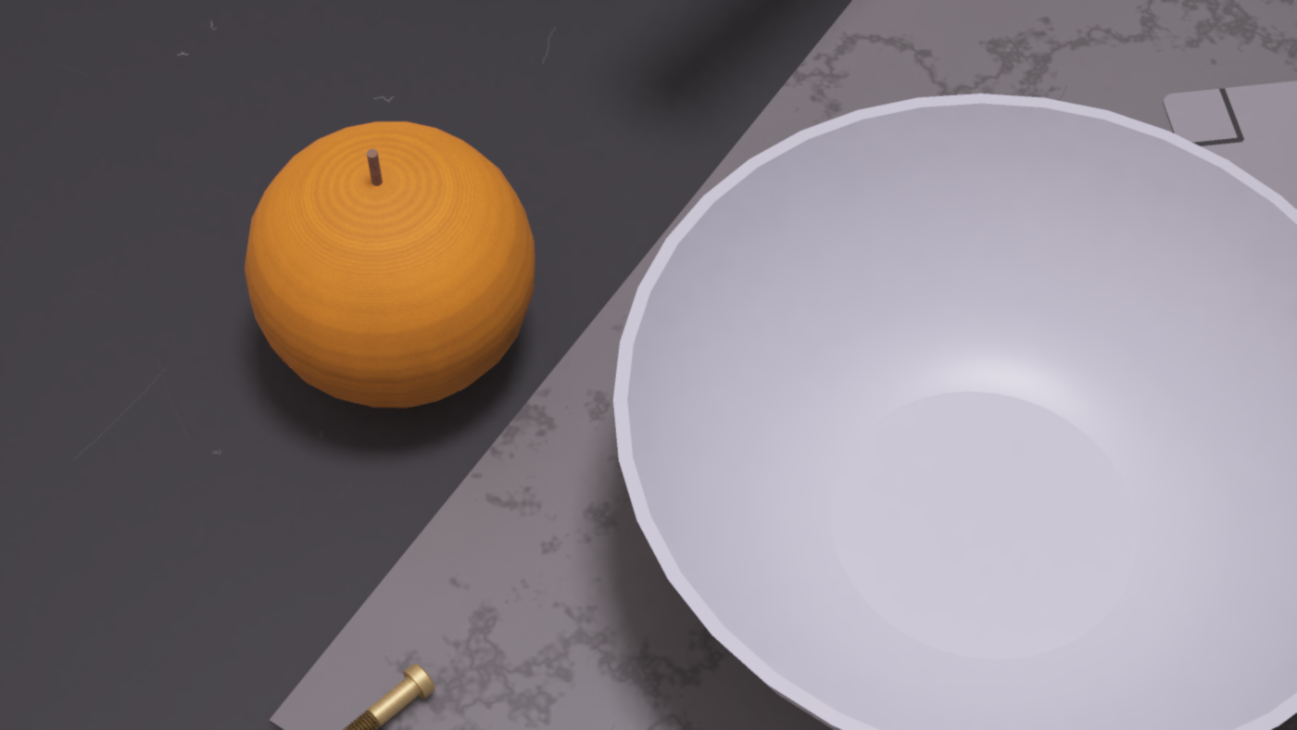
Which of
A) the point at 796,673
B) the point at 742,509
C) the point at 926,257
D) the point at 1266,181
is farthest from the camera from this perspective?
the point at 1266,181

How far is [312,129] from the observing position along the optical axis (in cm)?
55.2

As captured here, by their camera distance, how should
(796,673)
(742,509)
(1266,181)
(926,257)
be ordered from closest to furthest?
(796,673) < (742,509) < (926,257) < (1266,181)

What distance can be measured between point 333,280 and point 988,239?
0.16m

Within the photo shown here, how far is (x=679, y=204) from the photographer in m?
0.54

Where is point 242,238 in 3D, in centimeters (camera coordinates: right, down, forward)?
(-10.6, -3.3, 53.1)

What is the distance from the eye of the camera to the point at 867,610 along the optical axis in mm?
465

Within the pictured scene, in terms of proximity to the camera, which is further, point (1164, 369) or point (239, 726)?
point (1164, 369)

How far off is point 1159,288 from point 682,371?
0.392ft

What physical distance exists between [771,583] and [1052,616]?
0.07m

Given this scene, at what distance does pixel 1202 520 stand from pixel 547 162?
0.637ft

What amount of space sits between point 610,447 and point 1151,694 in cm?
13.9

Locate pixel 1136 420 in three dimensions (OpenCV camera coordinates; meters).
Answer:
(0.118, 0.013, 0.491)

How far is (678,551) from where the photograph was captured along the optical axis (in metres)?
0.43

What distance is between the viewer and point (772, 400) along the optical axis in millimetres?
486

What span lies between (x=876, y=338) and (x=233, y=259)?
0.548 ft

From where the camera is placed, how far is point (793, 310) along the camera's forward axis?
490 millimetres

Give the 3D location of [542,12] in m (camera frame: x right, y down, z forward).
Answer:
(-0.030, -0.100, 0.576)

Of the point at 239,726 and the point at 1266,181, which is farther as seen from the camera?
the point at 1266,181

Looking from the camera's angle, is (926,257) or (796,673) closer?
(796,673)

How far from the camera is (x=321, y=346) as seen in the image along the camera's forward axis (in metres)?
0.46

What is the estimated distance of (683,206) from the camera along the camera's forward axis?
537 millimetres

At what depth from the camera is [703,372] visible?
471mm
